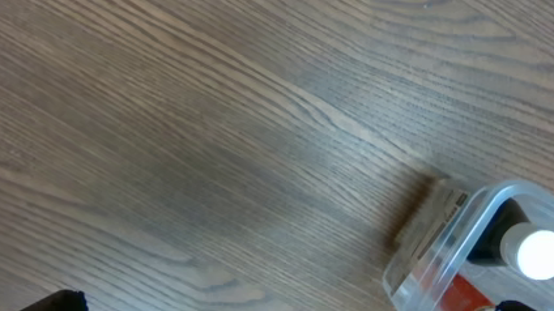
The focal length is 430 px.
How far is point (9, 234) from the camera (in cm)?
33.4
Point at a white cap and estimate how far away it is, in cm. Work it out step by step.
Location: (535, 248)
Endpoints: (525, 275), (542, 229)
Size in the image = sqrt((542 - 525)^2 + (275 - 229)^2) = 49 px
True size ≈ 2.8 cm
Distance = focal length * true size / size in the image = 430 * 2.8 / 49 = 24.6 cm
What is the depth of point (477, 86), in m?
0.34
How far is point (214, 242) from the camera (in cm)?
34.5
